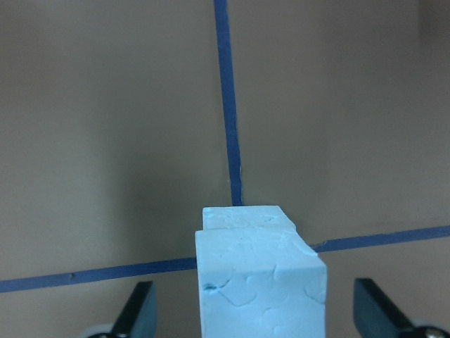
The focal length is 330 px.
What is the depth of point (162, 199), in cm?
25.7
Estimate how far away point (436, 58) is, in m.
0.254
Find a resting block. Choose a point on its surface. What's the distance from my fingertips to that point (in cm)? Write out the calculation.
Where the fingertips would meet: at (252, 287), depth ≈ 16.0 cm
Resting block: at (263, 278), depth ≈ 14.8 cm
Ahead = object depth - fingertip depth = 14.8 - 16.0 = -1.2 cm
Right of the fingertips ≈ 0.4 cm
Down from the fingertips ≈ -0.8 cm
Straight-line distance = sqrt(ahead^2 + right^2 + down^2) = sqrt((-1.2)^2 + 0.4^2 + (-0.8)^2) = 1.5 cm
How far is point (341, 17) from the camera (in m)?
0.245
